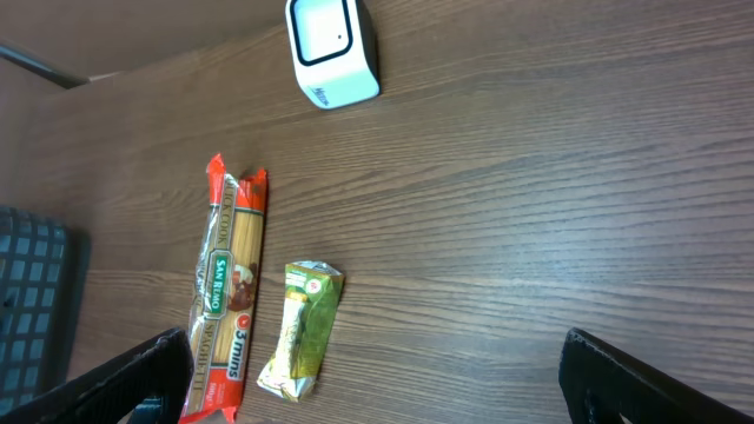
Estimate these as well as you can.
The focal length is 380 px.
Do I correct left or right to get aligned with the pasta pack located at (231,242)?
left
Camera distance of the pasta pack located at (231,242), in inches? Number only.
17.8
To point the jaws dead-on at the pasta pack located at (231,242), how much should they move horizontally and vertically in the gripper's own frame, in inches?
left 6.7, down 5.9
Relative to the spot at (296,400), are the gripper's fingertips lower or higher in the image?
higher
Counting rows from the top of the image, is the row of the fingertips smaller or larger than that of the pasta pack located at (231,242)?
larger
